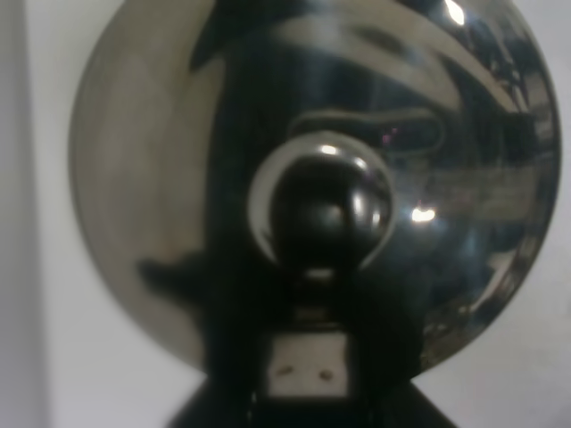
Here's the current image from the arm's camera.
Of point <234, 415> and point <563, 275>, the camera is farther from point <563, 275>.
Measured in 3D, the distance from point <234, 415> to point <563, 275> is 0.168 metres.
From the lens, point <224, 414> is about 0.078 metres away.
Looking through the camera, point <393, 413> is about 0.079 metres away.
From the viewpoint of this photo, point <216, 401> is 0.082 metres away.
